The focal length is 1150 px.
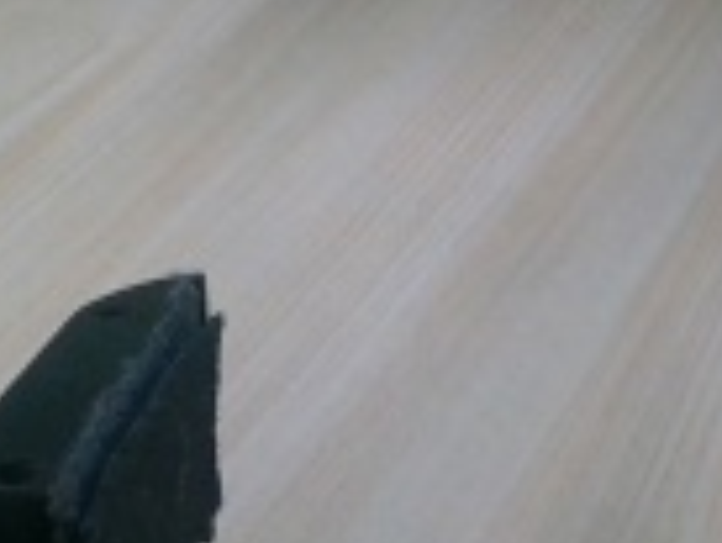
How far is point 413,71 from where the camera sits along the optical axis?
243 mm

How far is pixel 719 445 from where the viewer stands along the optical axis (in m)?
0.185

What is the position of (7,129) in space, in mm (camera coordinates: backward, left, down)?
(-232, 69, -28)

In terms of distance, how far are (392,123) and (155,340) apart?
14.9 cm

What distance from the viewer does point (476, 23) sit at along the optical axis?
0.833ft

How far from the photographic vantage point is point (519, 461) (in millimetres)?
183

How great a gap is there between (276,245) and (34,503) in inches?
5.69

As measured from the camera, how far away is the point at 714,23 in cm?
25.5

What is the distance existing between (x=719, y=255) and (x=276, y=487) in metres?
0.094

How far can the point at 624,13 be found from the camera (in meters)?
0.256

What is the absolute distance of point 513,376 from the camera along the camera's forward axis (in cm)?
19.4

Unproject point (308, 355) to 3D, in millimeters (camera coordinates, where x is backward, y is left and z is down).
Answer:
(-196, 8, 14)

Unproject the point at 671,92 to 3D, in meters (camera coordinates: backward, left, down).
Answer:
(-0.240, -0.067, -0.038)

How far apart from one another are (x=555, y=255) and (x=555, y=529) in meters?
0.056

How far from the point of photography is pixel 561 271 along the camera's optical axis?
20.8 centimetres

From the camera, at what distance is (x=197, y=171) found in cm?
22.4
